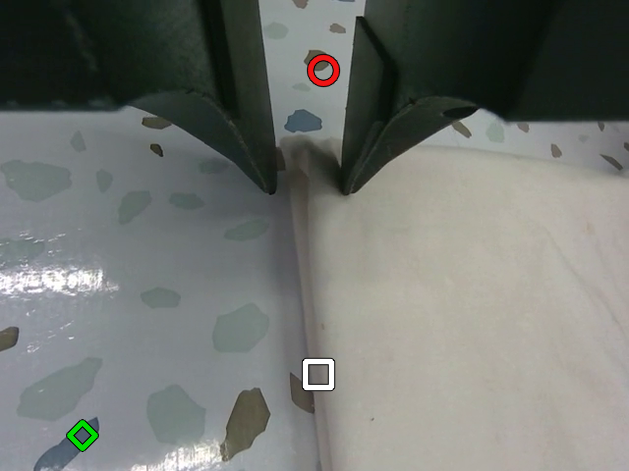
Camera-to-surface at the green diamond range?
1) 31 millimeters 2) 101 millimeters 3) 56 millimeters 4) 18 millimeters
2) 101 millimeters
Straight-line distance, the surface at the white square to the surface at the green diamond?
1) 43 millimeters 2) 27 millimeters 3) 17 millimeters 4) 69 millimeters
4) 69 millimeters
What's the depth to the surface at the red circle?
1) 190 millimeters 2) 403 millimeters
1) 190 millimeters
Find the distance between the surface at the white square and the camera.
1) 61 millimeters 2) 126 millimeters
2) 126 millimeters
